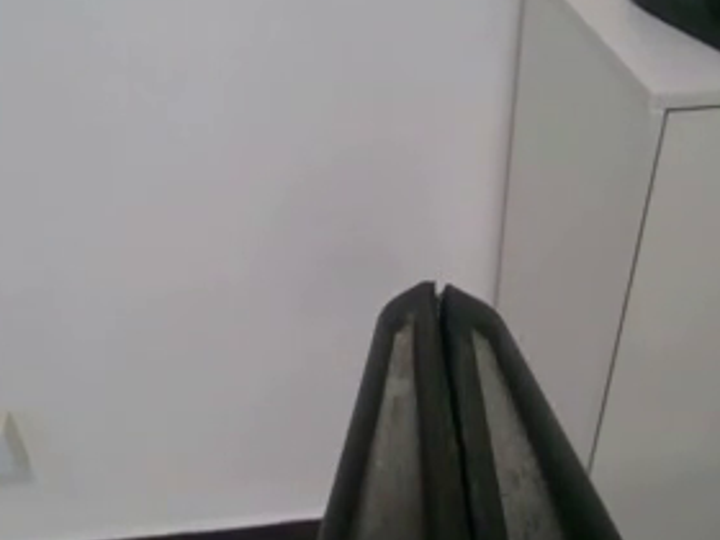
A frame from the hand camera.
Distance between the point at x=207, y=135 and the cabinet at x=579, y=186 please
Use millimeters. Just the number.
376
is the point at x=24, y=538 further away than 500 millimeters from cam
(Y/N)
Y
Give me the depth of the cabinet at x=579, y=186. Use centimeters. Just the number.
69.2
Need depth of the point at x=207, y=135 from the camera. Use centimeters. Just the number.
85.8
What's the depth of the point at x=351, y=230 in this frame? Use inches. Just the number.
37.0
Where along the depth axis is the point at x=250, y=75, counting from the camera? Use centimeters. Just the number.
83.1
